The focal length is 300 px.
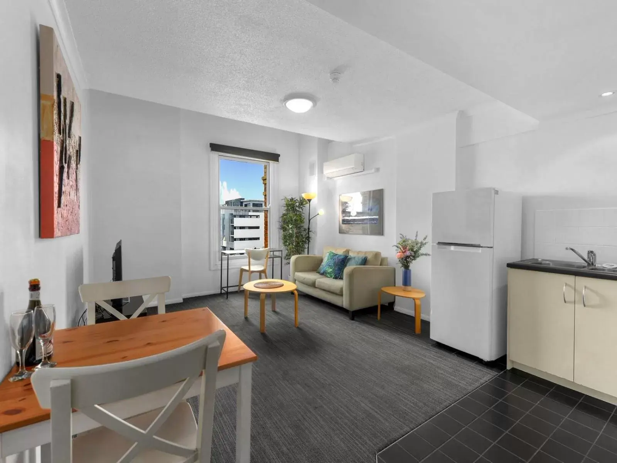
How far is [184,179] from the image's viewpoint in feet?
16.2

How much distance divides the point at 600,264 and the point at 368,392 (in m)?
2.29

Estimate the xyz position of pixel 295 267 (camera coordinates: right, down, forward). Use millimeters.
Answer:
(-226, 630, 5227)

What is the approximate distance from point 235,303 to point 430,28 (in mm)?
4161

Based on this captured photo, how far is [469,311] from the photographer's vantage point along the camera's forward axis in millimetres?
2844

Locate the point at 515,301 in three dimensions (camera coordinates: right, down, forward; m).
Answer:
(1.83, 0.62, 2.64)

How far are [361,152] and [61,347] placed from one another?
471cm

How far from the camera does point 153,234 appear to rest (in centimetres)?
451

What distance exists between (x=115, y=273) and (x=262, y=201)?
11.9 feet

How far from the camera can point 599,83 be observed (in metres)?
2.20

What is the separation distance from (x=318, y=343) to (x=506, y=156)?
9.51 feet

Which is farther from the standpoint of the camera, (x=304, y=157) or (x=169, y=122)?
(x=304, y=157)

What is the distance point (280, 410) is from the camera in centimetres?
206

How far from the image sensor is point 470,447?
5.74ft

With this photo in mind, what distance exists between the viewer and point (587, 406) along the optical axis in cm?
215

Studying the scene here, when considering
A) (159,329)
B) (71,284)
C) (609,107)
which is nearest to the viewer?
(159,329)

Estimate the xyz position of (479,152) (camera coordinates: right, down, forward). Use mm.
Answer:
(2021, -934, 3541)

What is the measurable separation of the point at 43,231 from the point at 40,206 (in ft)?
0.37

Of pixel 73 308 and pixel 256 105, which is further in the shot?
pixel 256 105

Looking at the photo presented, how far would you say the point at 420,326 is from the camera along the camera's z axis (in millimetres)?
3588

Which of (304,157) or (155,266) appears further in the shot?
(304,157)

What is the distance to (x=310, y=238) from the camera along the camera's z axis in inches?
235

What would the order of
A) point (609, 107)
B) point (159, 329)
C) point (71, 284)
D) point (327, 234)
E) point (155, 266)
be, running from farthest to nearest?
point (327, 234) → point (155, 266) → point (609, 107) → point (71, 284) → point (159, 329)
